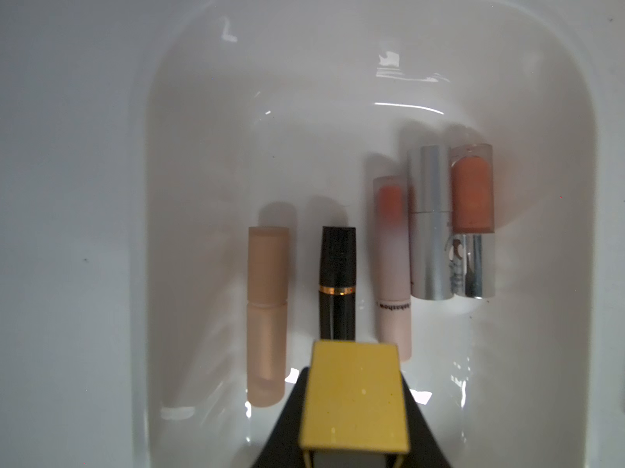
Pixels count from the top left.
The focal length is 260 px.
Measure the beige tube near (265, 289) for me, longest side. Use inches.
It's about 3.4 in long.
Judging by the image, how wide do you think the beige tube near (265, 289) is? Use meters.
Maybe 0.020 m.
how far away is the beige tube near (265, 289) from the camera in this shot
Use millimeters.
That's 130 mm.
